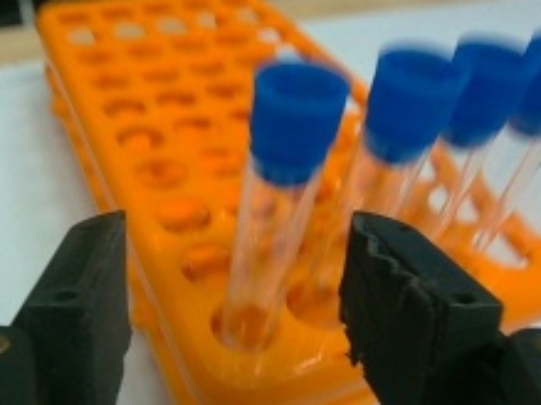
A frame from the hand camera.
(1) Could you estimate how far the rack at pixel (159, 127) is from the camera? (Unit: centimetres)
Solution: 20.4
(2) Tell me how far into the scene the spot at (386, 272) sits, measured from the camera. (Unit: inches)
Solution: 3.5
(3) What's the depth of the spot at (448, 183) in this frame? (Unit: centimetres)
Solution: 13.3
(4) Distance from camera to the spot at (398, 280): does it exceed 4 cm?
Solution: yep
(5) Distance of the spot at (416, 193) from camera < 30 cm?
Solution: yep
